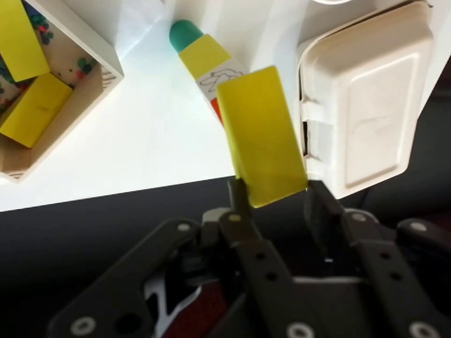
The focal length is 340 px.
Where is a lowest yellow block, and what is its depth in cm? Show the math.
Position in the image: (27, 119)
Edges: (11, 138), (56, 78)
Apparent size = √((56 - 11)² + (138 - 78)²) = 75 px
Physical size ≈ 6.7 cm
Distance from the camera = focal length · physical size / apparent size = 340 · 6.7 / 75 = 30.4 cm
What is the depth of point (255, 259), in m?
0.096
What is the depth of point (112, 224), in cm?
73.5
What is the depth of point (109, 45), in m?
0.306
